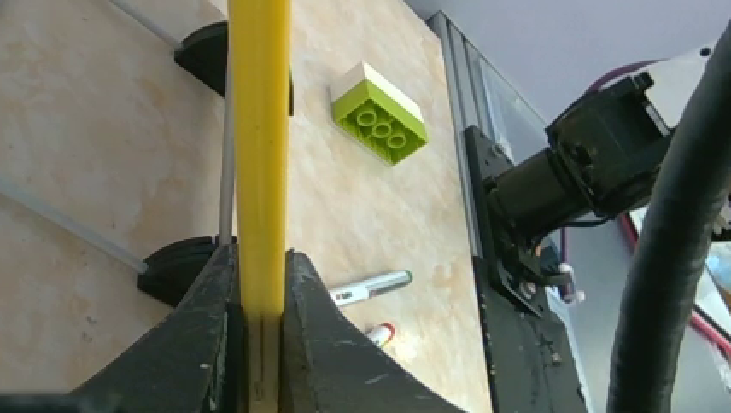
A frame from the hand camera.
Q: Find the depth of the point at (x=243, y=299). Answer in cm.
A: 10.7 cm
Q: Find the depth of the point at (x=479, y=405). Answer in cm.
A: 45.4 cm
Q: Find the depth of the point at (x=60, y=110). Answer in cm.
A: 29.3 cm
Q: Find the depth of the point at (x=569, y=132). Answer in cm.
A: 58.0 cm
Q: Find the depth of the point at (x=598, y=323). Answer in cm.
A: 70.4 cm
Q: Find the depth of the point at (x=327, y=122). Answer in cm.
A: 49.1 cm
